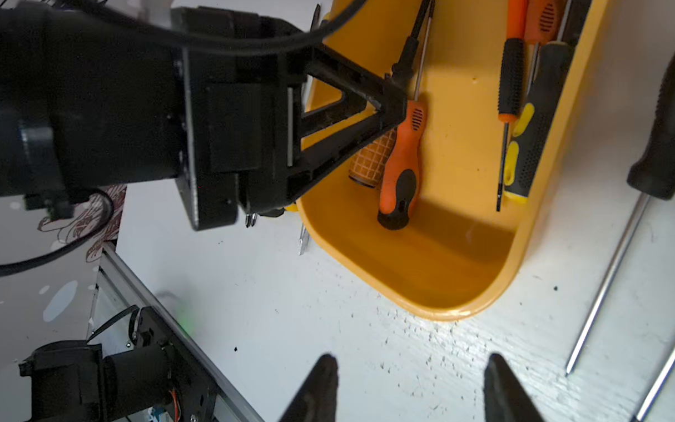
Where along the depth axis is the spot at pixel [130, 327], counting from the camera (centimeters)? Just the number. 57.7
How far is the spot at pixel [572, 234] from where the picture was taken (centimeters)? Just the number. 18.9
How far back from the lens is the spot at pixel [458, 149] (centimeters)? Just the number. 23.5
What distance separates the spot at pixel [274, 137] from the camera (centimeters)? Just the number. 13.2
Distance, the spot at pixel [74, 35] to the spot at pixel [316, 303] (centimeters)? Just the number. 26.0
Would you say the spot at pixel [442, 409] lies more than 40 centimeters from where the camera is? no
